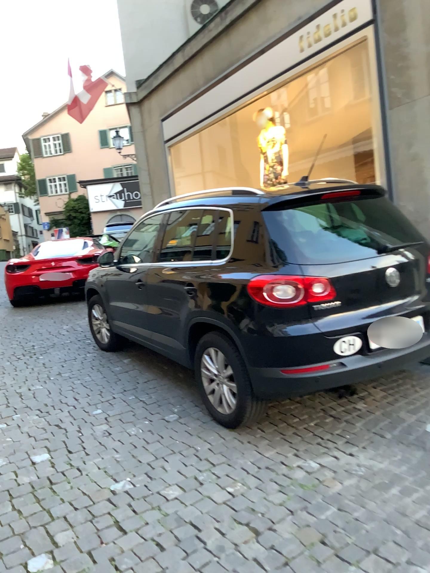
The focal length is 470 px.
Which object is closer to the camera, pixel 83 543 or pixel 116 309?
pixel 83 543

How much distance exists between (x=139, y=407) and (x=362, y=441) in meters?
1.72

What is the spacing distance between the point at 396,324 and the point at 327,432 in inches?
32.7

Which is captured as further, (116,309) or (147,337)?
(116,309)

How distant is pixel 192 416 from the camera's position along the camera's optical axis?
3.51 m

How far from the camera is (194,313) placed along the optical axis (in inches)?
136

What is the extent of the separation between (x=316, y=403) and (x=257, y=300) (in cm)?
116

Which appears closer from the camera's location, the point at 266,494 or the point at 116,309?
the point at 266,494

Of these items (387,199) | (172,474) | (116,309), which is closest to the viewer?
(172,474)

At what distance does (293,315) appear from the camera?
2.85m

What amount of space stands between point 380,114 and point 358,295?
210cm

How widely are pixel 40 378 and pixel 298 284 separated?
2.93m

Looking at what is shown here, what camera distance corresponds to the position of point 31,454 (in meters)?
3.04

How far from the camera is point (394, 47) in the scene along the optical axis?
3.99m

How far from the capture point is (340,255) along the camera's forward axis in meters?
2.89

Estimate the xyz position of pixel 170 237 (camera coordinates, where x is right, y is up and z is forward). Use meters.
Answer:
(-0.37, 0.36, 4.03)

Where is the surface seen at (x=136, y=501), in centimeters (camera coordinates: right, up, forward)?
(-40, -115, 246)

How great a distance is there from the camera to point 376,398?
3.57 m

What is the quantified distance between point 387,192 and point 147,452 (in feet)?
9.95

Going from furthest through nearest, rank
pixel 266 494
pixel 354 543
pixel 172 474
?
pixel 172 474 > pixel 266 494 > pixel 354 543

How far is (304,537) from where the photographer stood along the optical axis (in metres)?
2.10

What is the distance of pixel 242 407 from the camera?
10.5ft

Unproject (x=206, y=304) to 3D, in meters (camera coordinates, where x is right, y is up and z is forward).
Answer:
(-0.06, -0.17, 3.32)
